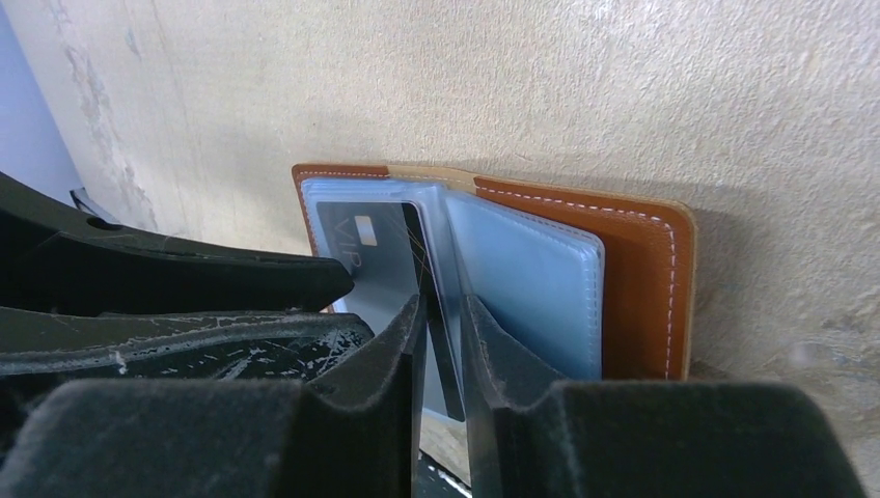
Is the card holder at column 642, row 227 less than 100 mm away from the gripper tips or not?
a. Yes
b. No
Answer: a. Yes
